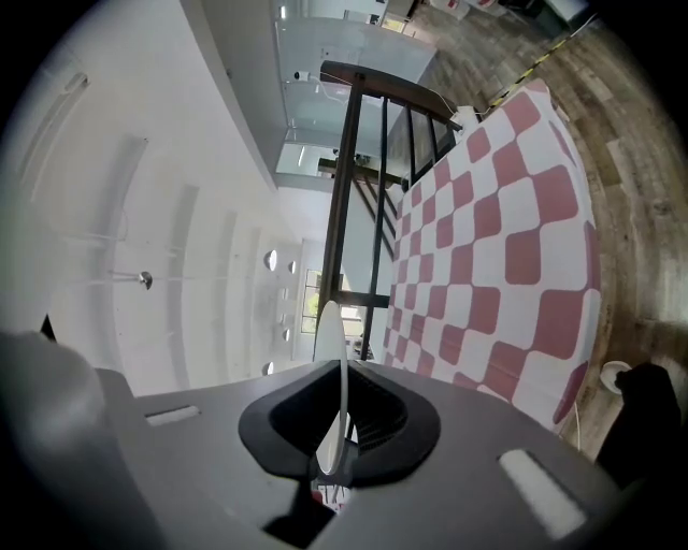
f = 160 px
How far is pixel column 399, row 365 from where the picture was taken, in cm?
Approximately 50.4 cm.
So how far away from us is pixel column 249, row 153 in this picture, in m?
I'd say 1.606 m.
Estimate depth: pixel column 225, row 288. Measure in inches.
Its depth is about 139.0 in.
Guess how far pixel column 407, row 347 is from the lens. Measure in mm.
Close to 478 mm.
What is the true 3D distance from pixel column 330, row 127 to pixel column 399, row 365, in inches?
My estimate is 181.0 in.
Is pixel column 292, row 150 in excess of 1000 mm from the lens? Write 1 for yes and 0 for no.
1
